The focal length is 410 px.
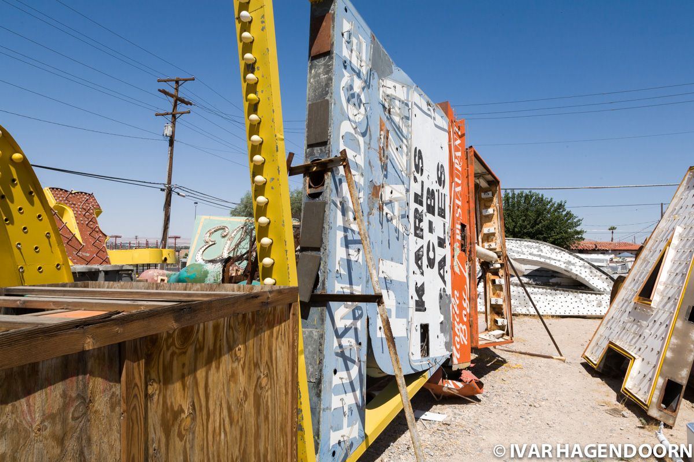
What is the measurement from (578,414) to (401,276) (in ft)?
10.00

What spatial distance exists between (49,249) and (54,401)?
6.11 ft

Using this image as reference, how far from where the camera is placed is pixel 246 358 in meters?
1.85

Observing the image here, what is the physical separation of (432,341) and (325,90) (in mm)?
3319

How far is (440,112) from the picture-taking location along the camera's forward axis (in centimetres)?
578

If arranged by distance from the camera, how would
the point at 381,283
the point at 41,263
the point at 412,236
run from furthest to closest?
the point at 412,236
the point at 381,283
the point at 41,263

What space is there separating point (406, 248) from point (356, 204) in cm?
179

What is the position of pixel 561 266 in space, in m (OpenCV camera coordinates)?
(7.78, 1.29, 14.78)

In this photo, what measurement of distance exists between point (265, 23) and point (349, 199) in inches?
55.9

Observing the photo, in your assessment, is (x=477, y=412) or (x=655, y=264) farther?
(x=655, y=264)

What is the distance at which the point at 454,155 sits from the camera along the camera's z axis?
244 inches

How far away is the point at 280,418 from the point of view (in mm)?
2127

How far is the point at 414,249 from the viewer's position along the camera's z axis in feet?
15.2

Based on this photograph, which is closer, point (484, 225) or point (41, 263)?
point (41, 263)

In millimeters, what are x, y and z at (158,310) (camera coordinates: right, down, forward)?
(-600, 253, 1294)

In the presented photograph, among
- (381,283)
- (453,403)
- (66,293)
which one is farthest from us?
(453,403)

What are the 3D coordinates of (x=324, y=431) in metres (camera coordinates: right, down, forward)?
(-0.16, 1.42, 2.88)

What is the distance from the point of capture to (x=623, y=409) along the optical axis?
525 centimetres

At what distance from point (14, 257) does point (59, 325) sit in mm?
1739

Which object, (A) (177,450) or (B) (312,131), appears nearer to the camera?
(A) (177,450)

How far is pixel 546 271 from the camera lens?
17.4 meters

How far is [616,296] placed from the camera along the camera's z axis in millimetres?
7691

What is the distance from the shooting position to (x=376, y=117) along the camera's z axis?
3854 millimetres
